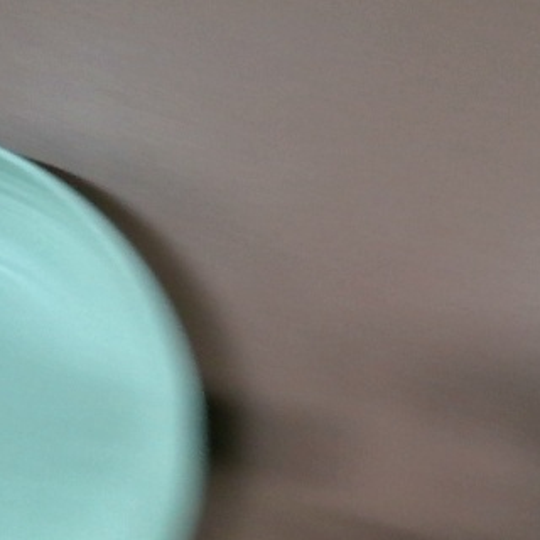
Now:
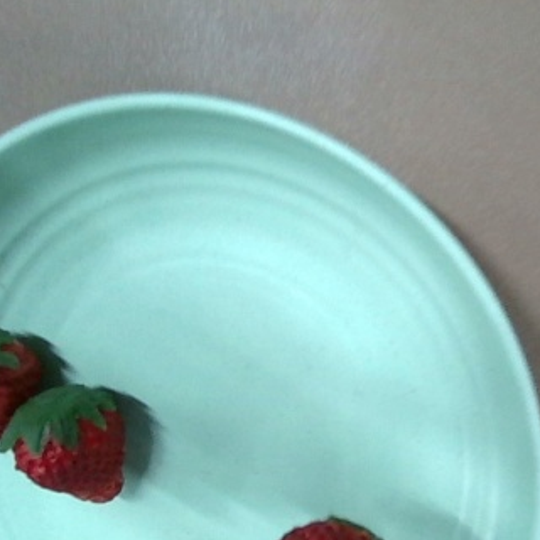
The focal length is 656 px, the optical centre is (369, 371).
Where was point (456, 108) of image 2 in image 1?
[88, 99]
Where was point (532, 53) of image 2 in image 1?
[132, 48]
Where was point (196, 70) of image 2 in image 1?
out of view
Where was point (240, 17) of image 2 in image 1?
out of view
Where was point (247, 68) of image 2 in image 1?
out of view
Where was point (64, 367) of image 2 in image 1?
out of view
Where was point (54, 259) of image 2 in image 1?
out of view
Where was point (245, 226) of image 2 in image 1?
out of view
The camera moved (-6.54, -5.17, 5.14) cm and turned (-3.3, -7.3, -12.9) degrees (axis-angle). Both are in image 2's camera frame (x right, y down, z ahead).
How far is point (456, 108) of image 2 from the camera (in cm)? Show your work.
In image 1: (88, 99)
Lens distortion: small
Without the rotation = (88, 99) rotated by (3.3, 7.3, 12.9) degrees = (245, 19)
Disparity in x = 245 - 456 = -211 px
Pixels from centre = 245 - 369 = -124 px
Depth = (focal length * move right - pixels from centre * move ahead) / disparity = (656 * (-6.54) - (-124) * 5.14) / (-211) = (-4290.24 - (-637.36)) / (-211) = -3652.88 / (-211) = 17.3 cm
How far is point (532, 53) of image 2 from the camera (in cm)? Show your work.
In image 1: (132, 48)
Lens distortion: small
Without the rotation = (132, 48) rotated by (3.3, 7.3, 12.9) degrees = (297, -26)
Disparity in x = 297 - 532 = -235 px
Pixels from centre = 297 - 369 = -72 px
Depth = (focal length * move right - pixels from centre * move ahead) / disparity = (656 * (-6.54) - (-72) * 5.14) / (-235) = (-4290.24 - (-370.08)) / (-235) = -3920.16 / (-235) = 16.7 cm
